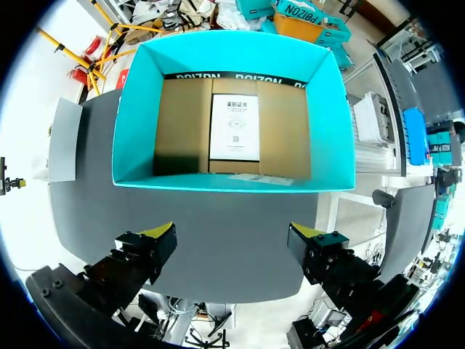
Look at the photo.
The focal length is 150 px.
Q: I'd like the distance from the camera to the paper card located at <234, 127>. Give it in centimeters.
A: 35 centimeters from the camera.
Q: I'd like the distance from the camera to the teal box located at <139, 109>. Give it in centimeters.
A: 25 centimeters from the camera.
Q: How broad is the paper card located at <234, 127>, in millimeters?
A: Looks like 113 millimeters.
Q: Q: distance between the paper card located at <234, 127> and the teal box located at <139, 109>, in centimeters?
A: Best guess: 22 centimeters.
